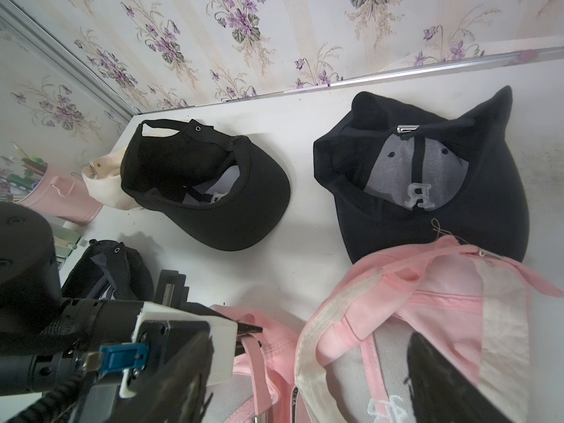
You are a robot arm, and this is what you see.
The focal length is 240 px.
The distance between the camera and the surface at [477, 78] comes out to 32 cm.
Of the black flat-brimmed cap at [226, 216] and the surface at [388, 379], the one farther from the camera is the black flat-brimmed cap at [226, 216].
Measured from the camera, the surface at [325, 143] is 30 cm away.
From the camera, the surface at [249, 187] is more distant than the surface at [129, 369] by 24 cm.
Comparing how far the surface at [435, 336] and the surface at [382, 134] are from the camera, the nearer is the surface at [435, 336].
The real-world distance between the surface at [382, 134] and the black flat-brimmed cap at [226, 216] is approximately 24 cm.
